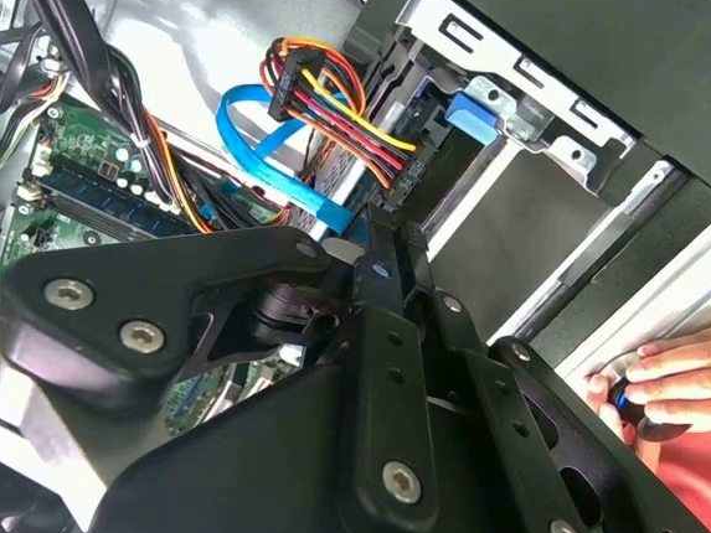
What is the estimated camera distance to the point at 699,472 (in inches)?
21.13

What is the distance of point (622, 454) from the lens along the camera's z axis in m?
0.099

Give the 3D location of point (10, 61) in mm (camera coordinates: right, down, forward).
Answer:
(-150, -89, 211)

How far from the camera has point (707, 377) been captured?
0.368 m

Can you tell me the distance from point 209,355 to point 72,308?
0.038 meters

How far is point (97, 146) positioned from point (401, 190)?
227mm

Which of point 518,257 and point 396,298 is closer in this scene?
point 396,298

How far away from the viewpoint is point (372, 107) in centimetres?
20.7

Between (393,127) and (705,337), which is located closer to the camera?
(393,127)

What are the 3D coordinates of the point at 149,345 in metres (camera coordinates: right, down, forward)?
(-0.030, 0.012, 0.072)

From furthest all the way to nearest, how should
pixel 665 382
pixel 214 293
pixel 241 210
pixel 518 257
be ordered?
pixel 665 382 → pixel 241 210 → pixel 518 257 → pixel 214 293

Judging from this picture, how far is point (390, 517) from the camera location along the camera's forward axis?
2.38 inches

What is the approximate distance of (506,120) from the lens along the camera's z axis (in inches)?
6.23

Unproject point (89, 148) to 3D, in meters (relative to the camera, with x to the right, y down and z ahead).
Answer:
(-0.164, -0.073, 0.301)

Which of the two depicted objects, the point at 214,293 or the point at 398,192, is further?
the point at 398,192

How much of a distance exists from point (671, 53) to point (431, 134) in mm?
70

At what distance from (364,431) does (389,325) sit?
0.029 metres

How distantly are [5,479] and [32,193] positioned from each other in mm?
191

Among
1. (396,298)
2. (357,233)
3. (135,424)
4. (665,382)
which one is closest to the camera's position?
(135,424)

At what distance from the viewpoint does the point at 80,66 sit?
0.186 meters

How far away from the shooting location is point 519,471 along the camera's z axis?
7.6 centimetres

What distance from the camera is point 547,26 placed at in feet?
0.421

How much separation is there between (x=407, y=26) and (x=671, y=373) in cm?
37.9
